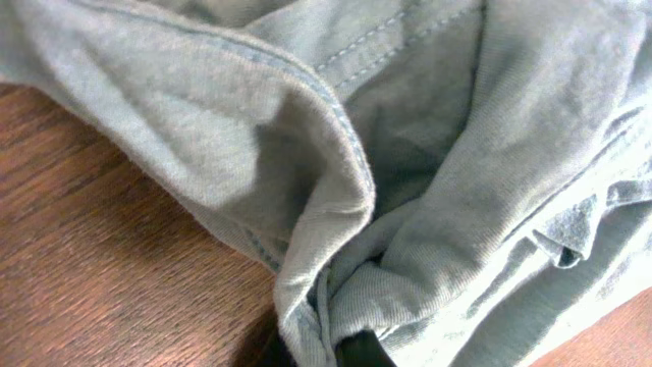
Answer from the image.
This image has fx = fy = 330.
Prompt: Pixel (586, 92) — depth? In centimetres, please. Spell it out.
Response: Ten centimetres.

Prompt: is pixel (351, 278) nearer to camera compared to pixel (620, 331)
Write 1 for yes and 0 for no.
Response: 1

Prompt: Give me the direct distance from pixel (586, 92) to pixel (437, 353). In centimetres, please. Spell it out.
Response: Ten centimetres.

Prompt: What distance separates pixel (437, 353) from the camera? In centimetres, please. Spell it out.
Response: Twelve centimetres.

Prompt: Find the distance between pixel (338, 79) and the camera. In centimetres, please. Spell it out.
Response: Nine centimetres.

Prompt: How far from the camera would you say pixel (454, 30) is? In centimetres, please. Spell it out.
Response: Ten centimetres.

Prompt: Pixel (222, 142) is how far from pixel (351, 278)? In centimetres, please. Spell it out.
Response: Five centimetres.

